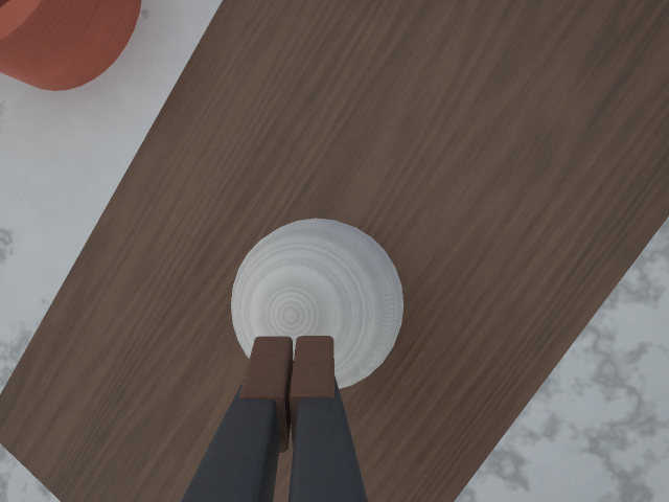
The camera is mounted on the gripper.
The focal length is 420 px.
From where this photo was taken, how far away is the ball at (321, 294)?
13.4 centimeters
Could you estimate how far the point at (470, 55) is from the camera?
18.6 centimeters
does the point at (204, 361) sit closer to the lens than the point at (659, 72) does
no
